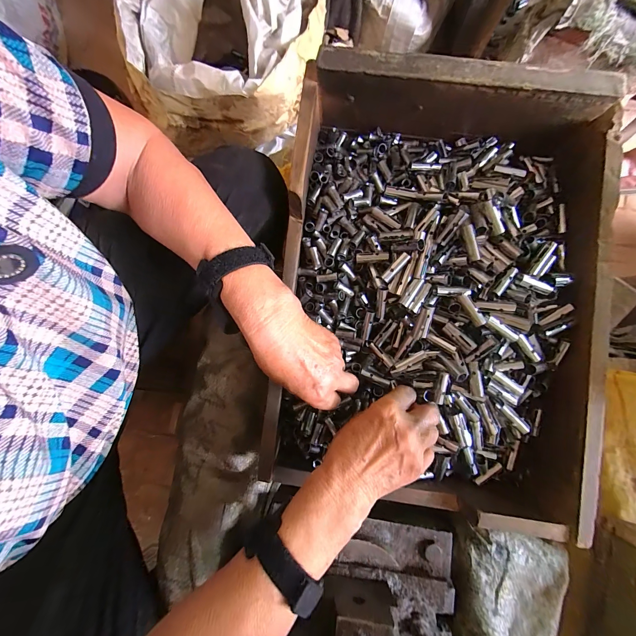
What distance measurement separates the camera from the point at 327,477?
0.849 ft

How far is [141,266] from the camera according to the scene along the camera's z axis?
1.252 ft

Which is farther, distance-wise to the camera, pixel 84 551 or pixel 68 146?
pixel 84 551

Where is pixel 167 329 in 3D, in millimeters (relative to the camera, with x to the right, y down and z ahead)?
(-359, 26, 691)

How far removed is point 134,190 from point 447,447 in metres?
0.409

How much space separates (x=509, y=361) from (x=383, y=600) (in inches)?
10.58

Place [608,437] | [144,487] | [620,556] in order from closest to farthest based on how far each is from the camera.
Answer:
[620,556]
[608,437]
[144,487]

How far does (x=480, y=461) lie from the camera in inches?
12.77

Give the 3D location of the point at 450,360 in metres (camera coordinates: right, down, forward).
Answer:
(0.146, 0.047, 0.320)

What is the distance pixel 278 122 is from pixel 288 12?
0.160 meters

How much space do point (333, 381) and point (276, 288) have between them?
10.3 centimetres

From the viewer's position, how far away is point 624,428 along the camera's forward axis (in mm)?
393

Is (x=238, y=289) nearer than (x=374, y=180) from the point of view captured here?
Yes

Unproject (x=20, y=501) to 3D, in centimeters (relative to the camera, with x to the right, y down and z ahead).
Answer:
(-21.1, 13.0, 20.6)

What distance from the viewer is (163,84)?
1.611ft

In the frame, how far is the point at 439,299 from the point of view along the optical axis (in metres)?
0.328

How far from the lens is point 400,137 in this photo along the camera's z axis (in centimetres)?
38.1

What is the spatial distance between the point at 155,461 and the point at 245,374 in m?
0.583

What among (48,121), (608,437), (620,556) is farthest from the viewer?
(608,437)

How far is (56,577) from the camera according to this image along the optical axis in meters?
0.319

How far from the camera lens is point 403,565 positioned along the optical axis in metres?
0.318

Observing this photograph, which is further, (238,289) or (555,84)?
(555,84)

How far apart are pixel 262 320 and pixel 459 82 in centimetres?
31.3
